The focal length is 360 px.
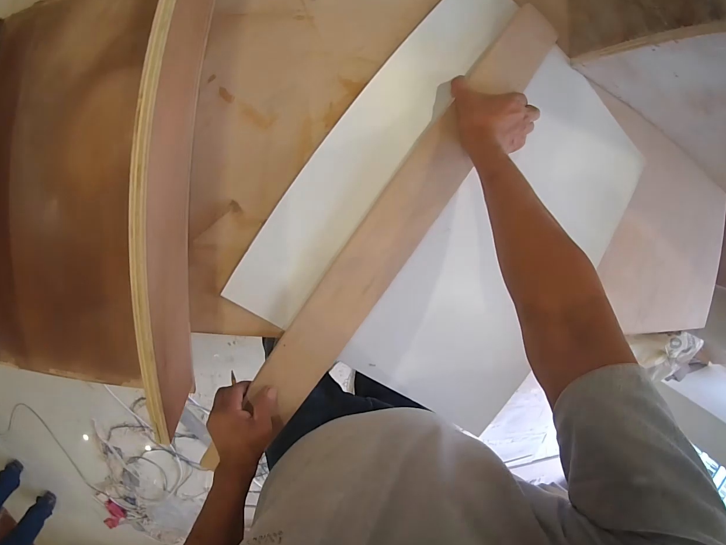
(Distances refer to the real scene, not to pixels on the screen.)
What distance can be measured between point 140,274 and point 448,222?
39.0 centimetres

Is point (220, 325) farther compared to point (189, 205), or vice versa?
point (220, 325)

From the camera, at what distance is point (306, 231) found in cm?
45.1

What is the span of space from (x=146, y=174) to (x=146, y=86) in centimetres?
8.2

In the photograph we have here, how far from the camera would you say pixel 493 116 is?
0.396m

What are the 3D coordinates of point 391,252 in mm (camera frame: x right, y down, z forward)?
(38, -27, 486)

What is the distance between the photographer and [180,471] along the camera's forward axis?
4.267 ft

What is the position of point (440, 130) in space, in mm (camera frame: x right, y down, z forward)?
(106, -193, 456)

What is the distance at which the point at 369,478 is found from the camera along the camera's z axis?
0.938 feet

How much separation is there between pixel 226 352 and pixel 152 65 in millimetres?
1263

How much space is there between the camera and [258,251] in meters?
0.444

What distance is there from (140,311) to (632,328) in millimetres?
925

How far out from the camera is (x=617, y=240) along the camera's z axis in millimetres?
570

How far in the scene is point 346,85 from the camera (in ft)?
1.390

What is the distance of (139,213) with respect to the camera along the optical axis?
0.270m

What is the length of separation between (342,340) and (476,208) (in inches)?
10.49

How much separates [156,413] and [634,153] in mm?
895

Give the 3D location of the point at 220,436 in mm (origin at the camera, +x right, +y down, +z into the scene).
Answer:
(-192, 221, 422)

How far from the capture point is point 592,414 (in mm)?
200
